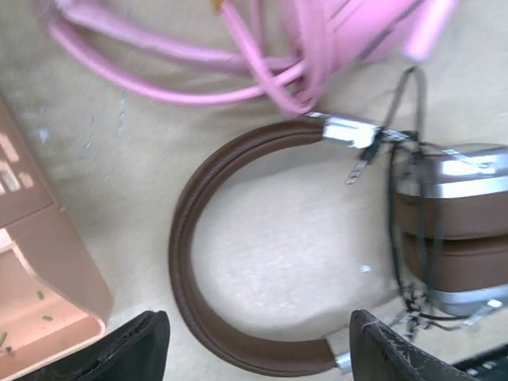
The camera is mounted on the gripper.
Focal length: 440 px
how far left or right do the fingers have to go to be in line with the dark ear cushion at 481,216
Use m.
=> right by 0.113 metres
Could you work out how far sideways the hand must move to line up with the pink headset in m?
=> right by 0.034 metres
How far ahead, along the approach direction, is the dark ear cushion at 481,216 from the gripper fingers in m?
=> 0.084 metres
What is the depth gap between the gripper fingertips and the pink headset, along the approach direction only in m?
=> 0.110 metres
